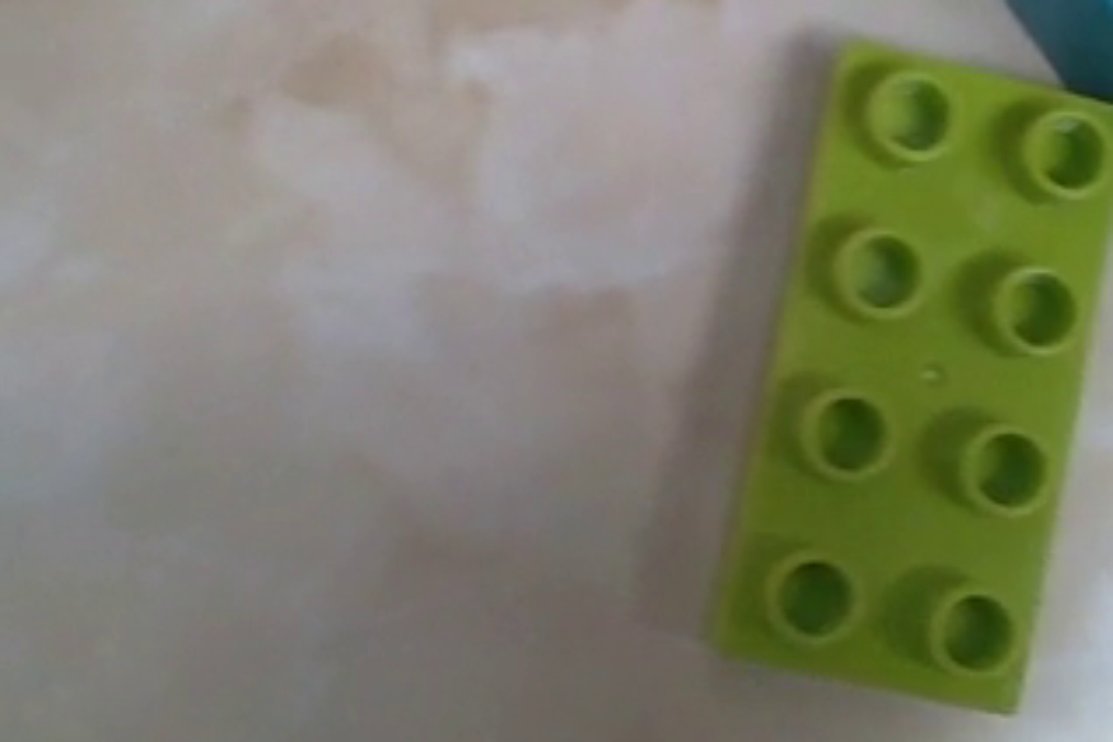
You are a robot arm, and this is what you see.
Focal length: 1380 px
[request] Jaw opening for the lime brick at pixel (932, 334)?
[reply] Approximately 3.1 cm.
[request] What is the longest measurement of the lime brick at pixel (932, 334)?
[reply] 6.2 cm, roughly.
